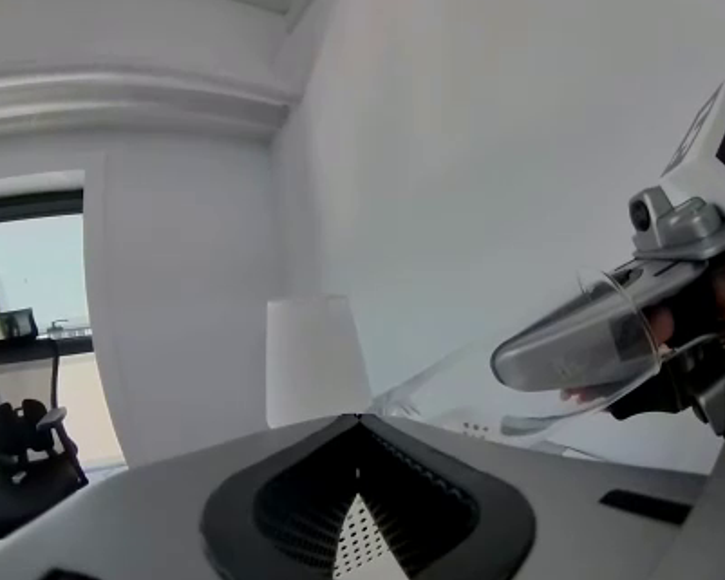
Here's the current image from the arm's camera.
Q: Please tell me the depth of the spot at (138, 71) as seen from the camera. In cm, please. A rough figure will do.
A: Approx. 69 centimetres
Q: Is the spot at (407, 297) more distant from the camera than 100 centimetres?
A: Nope
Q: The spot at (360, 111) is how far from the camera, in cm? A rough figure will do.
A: Approx. 84 centimetres
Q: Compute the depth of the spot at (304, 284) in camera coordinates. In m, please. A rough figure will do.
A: Approx. 1.33 metres
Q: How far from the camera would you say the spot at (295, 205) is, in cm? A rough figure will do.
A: Approx. 130 centimetres
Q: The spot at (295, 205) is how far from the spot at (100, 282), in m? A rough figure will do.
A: Approx. 1.06 metres
